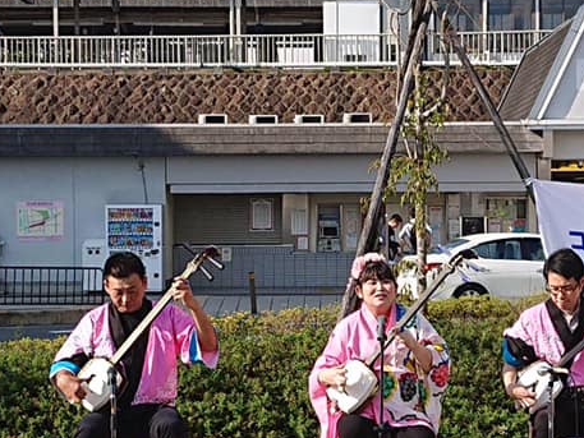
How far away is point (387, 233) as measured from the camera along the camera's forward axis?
20506mm

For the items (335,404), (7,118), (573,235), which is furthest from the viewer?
(7,118)

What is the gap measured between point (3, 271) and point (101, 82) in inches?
275

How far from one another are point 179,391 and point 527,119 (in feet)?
55.5

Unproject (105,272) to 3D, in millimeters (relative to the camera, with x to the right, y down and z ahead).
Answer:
(-986, 284, 6923)

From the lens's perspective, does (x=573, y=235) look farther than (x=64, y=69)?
No

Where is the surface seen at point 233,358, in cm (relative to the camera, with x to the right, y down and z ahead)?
(-39, 93, 875)

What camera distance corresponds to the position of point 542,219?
853 centimetres

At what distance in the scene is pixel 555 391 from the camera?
238 inches

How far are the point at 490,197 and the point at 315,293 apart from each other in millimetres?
4056

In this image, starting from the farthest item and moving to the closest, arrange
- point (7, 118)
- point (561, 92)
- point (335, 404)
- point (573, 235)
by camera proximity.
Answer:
point (7, 118) > point (561, 92) > point (573, 235) > point (335, 404)

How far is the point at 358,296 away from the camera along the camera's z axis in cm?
718

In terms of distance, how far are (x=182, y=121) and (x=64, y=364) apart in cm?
2322

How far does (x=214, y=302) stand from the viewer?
80.0ft

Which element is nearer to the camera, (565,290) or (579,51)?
(565,290)

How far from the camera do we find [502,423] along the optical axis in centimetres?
880

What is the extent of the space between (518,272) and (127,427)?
586 inches

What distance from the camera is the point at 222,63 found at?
3183cm

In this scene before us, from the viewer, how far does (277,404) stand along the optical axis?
8.76 meters

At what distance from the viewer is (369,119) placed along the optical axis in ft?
95.8

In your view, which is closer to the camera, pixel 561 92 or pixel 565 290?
pixel 565 290

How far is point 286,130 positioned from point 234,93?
4960 millimetres

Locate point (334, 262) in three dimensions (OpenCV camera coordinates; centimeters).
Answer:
(88, 90, 2700)
